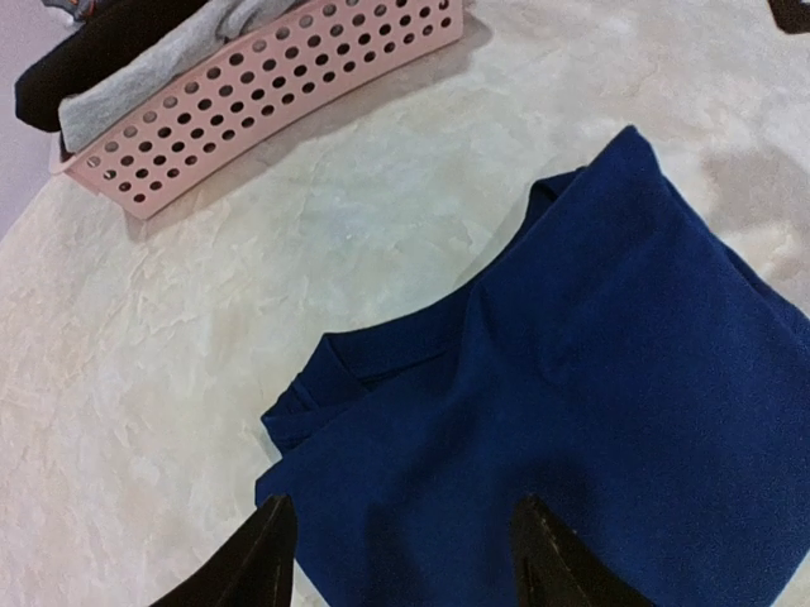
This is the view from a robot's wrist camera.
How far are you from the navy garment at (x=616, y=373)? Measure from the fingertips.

10.8 centimeters

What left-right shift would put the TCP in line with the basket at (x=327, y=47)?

left by 4.6 centimeters

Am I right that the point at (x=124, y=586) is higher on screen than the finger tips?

no

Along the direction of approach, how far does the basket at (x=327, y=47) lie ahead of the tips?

20.7 centimeters

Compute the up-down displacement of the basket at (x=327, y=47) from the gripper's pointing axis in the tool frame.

up by 12.8 centimeters

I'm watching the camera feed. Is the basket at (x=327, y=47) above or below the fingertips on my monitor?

above

